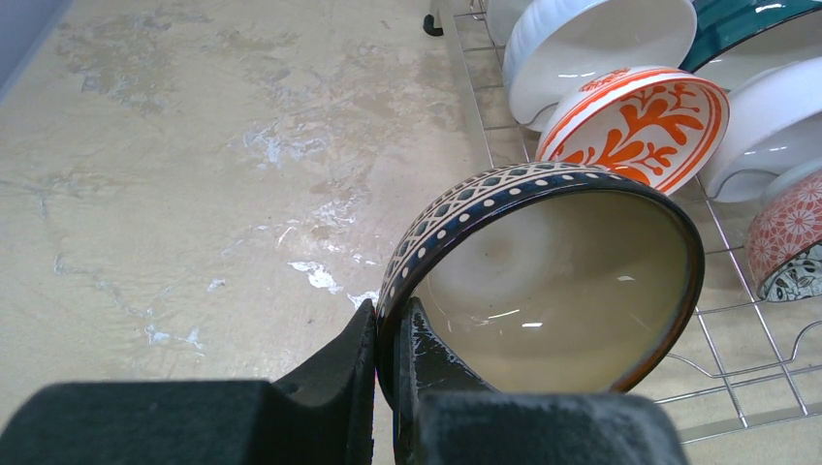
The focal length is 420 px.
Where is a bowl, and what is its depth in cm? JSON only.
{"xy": [638, 125], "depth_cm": 25.2}
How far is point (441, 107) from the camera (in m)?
0.363
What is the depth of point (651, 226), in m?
0.137
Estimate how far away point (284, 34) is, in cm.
38.1
